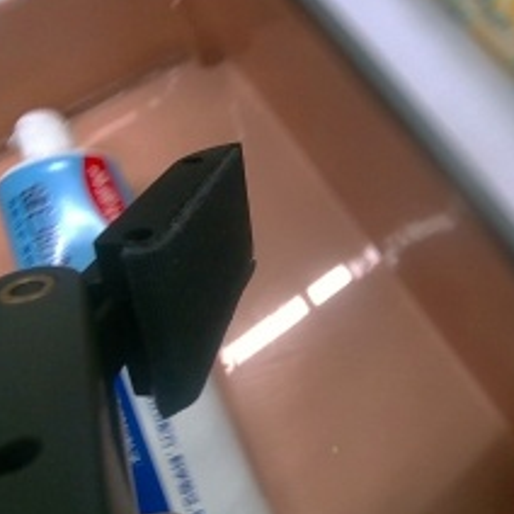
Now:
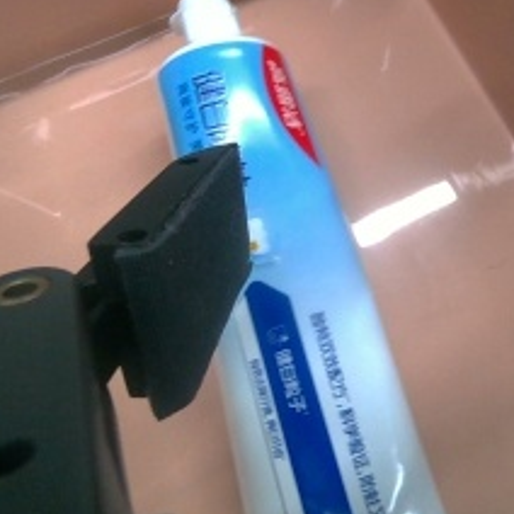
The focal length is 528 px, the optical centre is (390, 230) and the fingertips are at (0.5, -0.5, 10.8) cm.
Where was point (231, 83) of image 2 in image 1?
[55, 192]
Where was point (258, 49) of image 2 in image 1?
[79, 160]
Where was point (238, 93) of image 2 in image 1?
[62, 199]
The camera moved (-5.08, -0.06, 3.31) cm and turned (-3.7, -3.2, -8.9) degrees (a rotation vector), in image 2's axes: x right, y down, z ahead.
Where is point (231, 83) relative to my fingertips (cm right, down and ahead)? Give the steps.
Same point in image 1: (55, 192)
Lens distortion: small
Corrected for the turn = (55, 192) rotated by (3.7, 3.2, 8.9) degrees = (104, 111)
Shift in x = 104 − 231 = -127 px
Pixels from centre = 104 − 390 = -286 px
Depth = (focal length × move right − pixels from centre × move ahead) ÷ shift = (528 × (-5.08) − (-286) × 3.31) ÷ (-127) = (-2682.24 − (-946.66)) ÷ (-127) = -1735.58 ÷ (-127) = 13.7 cm
Right of the camera = (x − centre x) × depth ÷ focal length = (231 − 390) × 13.7 ÷ 528 = -4.1 cm
Down from the camera = (y − centre y) × depth ÷ focal length = (83 − 230) × 13.7 ÷ 528 = -3.8 cm
Offset = (right, down, depth) − fingertips = (-4.1, -3.8, 13.7) − (0.5, -0.5, 10.8) = (-4.6, -3.3, 2.9) cm
Between the fingers? no
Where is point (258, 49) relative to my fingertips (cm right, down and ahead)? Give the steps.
Same point in image 1: (79, 160)
Lens distortion: small
Corrected for the turn = (79, 160) rotated by (3.7, 3.2, 8.9) degrees = (130, 83)
Shift in x = 130 − 258 = -128 px
Pixels from centre = 130 − 390 = -260 px
Depth = (focal length × move right − pixels from centre × move ahead) ÷ shift = (528 × (-5.08) − (-260) × 3.31) ÷ (-128) = (-2682.24 − (-860.6)) ÷ (-128) = -1821.64 ÷ (-128) = 14.2 cm
Right of the camera = (x − centre x) × depth ÷ focal length = (258 − 390) × 14.2 ÷ 528 = -3.5 cm
Down from the camera = (y − centre y) × depth ÷ focal length = (49 − 230) × 14.2 ÷ 528 = -4.9 cm
Offset = (right, down, depth) − fingertips = (-3.5, -4.9, 14.2) − (0.5, -0.5, 10.8) = (-4.0, -4.4, 3.4) cm
Between the fingers? no
